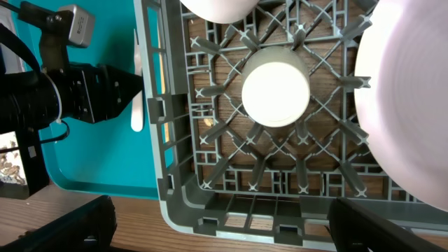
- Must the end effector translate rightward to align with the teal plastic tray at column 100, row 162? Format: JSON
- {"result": false}
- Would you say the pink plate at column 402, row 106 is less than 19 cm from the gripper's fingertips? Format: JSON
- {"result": false}
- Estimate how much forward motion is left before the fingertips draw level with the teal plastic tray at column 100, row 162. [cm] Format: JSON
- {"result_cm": 28.4}
